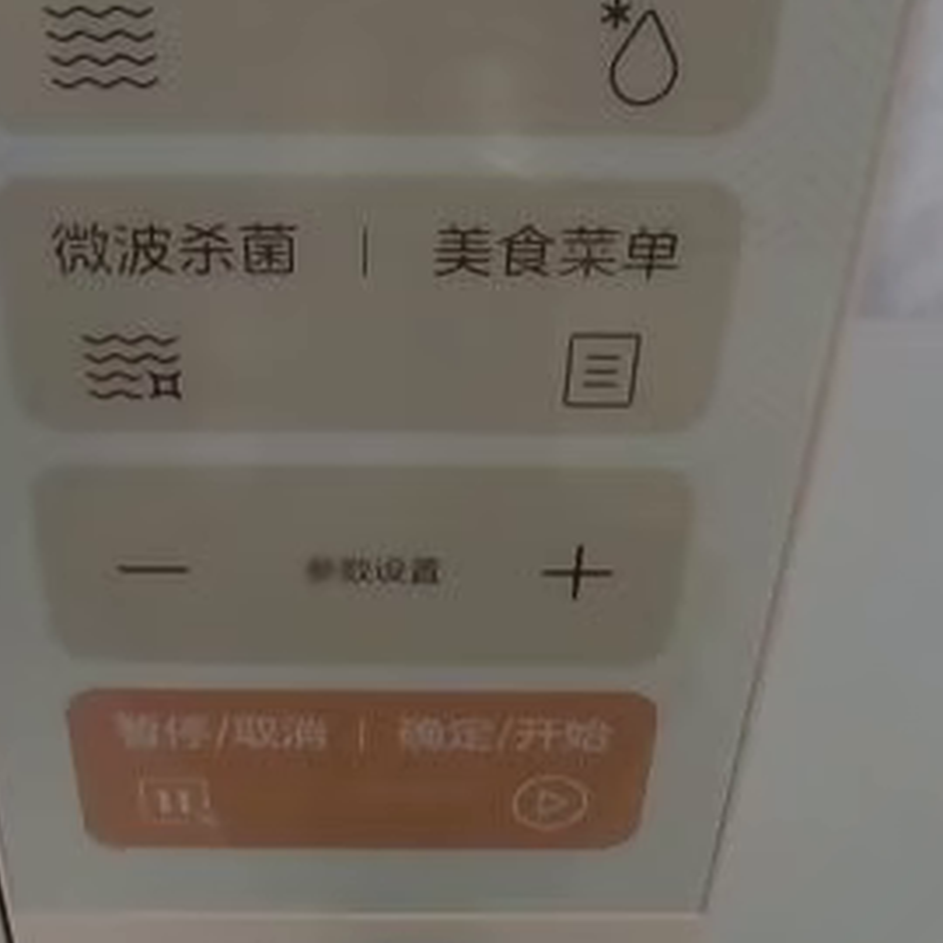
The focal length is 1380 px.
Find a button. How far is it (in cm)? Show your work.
Pixel: (176, 564)
Edges: (43, 567), (682, 567)
Size in pixels = 682 - 43 = 639 px
Physical size ≈ 5.9 cm
Distance = focal length * physical size / size in pixels = 1380 * 5.9 / 639 = 12.7 cm
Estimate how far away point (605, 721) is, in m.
0.14
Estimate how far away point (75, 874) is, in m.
0.15
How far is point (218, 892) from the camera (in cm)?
15.2
